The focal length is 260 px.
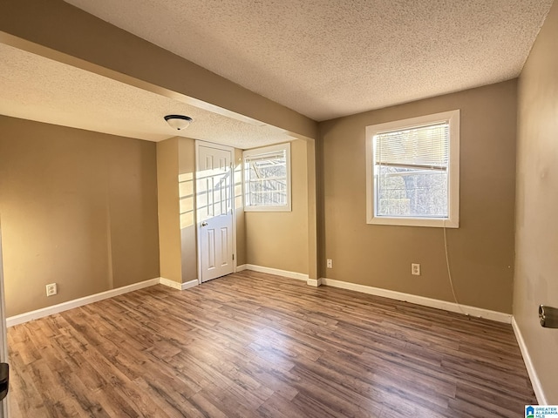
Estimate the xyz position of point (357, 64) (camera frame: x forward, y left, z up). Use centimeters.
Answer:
(212, -64, 119)

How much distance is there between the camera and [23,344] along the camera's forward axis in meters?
2.38

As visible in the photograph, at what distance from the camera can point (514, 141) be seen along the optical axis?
244 centimetres

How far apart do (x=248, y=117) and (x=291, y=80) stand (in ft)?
1.76

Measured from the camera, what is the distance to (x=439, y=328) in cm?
247

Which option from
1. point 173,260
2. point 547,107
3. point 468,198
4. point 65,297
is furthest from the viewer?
point 173,260

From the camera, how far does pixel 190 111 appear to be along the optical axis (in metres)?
2.77

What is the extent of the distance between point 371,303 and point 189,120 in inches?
119

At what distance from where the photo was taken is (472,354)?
6.77 feet

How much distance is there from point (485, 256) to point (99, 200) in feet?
15.3

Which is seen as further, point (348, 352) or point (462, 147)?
point (462, 147)

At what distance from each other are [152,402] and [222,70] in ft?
8.18

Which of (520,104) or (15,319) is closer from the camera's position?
(520,104)

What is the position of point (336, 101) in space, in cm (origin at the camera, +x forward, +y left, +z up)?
(292, -65, 122)

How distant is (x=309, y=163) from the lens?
375 cm

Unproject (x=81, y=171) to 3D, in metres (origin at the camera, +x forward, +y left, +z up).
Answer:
(3.34, 2.56, 0.49)

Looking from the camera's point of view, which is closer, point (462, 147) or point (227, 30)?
point (227, 30)

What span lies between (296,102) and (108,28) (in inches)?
73.0

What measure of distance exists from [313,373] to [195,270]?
260 cm

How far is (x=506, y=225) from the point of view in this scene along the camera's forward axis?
251 cm

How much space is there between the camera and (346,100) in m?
2.90

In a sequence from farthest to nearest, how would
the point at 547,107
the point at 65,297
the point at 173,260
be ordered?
the point at 173,260 > the point at 65,297 > the point at 547,107

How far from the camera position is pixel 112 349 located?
226 cm
